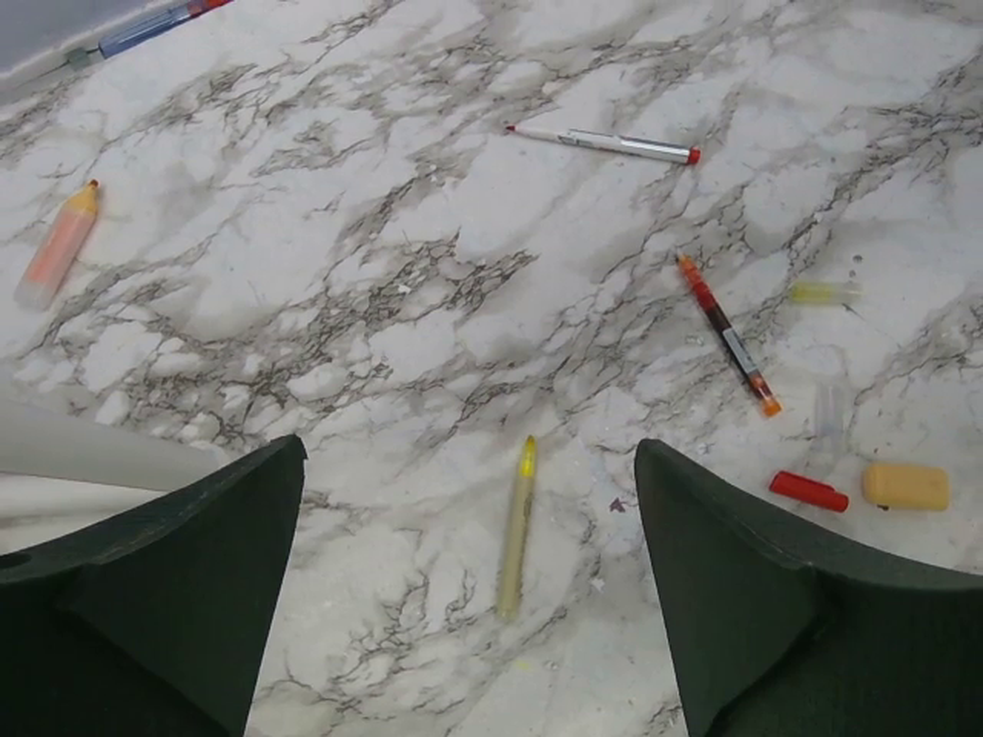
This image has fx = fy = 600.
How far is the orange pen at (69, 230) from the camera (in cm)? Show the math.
True size ≈ 10.2 cm
Edge pixels: (28, 304), (97, 182)
Apparent size = sqrt((97 - 28)^2 + (304 - 182)^2) = 140 px
Distance = focal length * true size / apparent size = 600 * 10.2 / 140 = 43.7 cm
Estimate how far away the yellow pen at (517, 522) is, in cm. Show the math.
True size ≈ 10.5 cm
Edge pixels: (505, 619), (529, 436)
Apparent size = sqrt((529 - 505)^2 + (619 - 436)^2) = 185 px
Distance = focal length * true size / apparent size = 600 * 10.5 / 185 = 34.1 cm
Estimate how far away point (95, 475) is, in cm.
24.6
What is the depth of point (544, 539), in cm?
35.4
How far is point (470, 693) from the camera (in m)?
0.335
